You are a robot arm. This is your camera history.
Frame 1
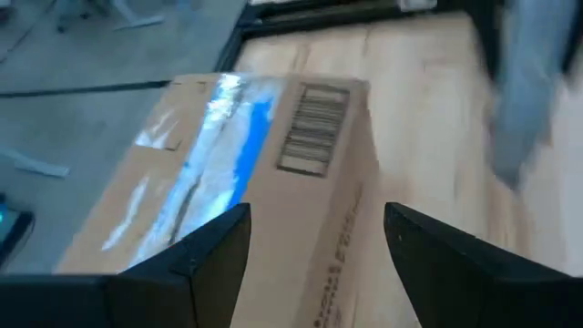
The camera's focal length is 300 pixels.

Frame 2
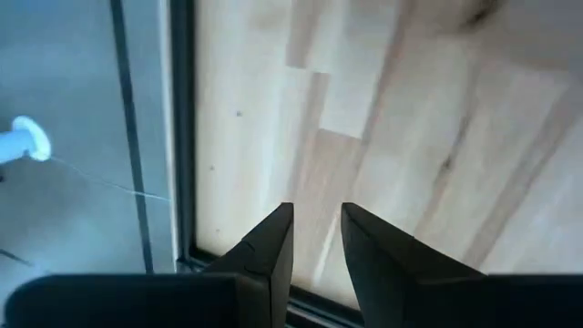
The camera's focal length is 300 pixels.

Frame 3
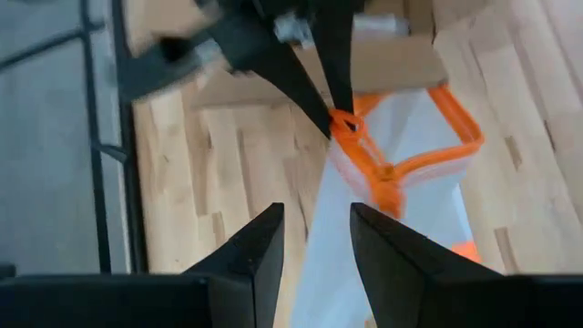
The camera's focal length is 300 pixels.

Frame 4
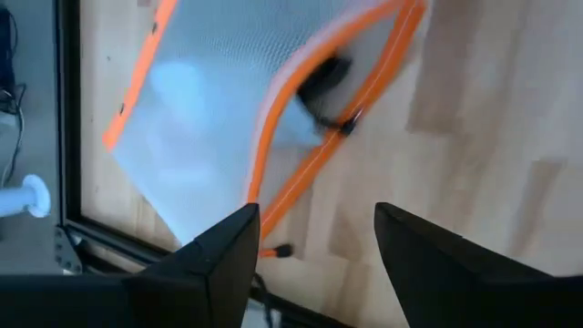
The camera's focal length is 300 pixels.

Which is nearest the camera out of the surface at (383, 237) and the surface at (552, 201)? the surface at (383, 237)
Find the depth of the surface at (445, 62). roughly 21.9 centimeters
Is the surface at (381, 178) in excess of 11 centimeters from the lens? yes
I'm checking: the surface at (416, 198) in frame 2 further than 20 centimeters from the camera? yes
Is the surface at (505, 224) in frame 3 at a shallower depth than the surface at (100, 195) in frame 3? yes
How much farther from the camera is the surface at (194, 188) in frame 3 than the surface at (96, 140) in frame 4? 8.0 centimeters
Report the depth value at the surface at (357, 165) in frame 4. roughly 25.6 centimeters
